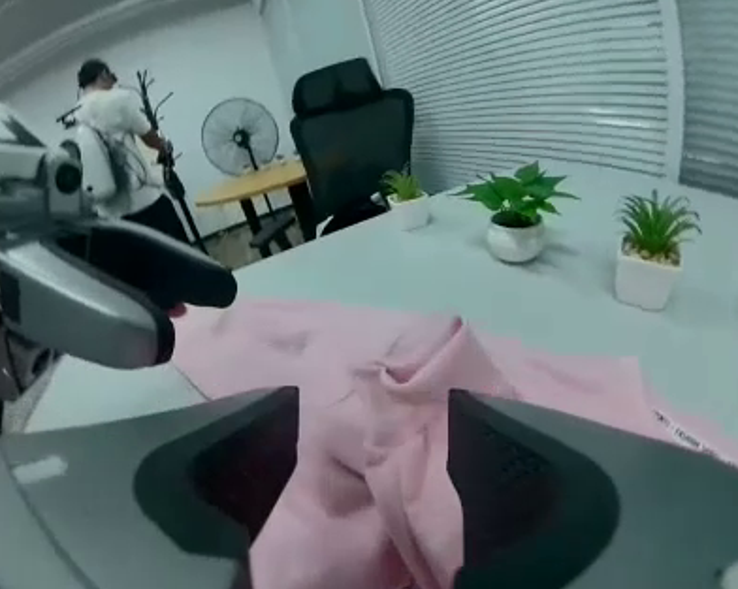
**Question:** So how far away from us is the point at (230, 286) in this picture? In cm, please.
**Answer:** approx. 16 cm

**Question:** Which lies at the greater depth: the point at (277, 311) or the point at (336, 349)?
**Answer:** the point at (277, 311)

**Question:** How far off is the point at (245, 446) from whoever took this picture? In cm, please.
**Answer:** approx. 7 cm

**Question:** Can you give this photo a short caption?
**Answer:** A robot gripper works with pink fabric on a table in an office.

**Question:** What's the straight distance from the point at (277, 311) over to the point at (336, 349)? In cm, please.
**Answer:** approx. 10 cm

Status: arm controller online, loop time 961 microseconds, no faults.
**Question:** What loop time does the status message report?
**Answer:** 961 microseconds

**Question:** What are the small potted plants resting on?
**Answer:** The potted plants are resting on the table.

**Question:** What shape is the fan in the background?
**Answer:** The fan is round.

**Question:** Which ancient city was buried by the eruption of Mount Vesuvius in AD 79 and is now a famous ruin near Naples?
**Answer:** Pompeii was buried by the eruption of Mount Vesuvius.

